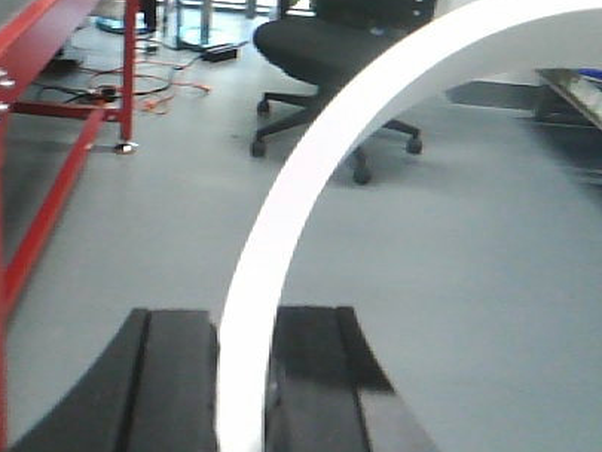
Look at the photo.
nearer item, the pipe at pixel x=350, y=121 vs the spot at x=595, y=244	The pipe at pixel x=350, y=121
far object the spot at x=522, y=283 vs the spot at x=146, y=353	The spot at x=522, y=283
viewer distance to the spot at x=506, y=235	2.59 m
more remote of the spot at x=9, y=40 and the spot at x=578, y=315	The spot at x=578, y=315
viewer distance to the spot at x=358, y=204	2.61 m
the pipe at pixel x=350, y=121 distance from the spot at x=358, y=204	2.51 m
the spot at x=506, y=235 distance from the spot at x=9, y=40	2.02 m
